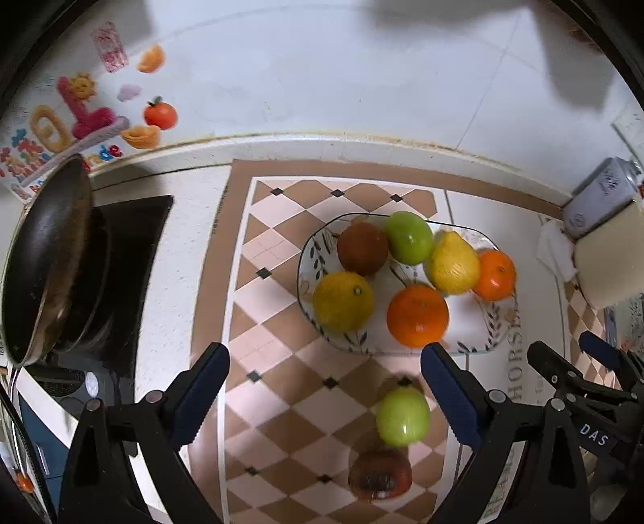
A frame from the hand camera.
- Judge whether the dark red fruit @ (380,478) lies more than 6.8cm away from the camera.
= Yes.
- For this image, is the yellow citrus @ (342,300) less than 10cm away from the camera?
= No.
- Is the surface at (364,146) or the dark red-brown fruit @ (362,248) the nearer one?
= dark red-brown fruit @ (362,248)
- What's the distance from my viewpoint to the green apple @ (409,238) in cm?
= 24.4
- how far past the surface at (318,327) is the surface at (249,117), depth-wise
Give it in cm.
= 4.3
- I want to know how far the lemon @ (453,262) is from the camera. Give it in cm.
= 22.9
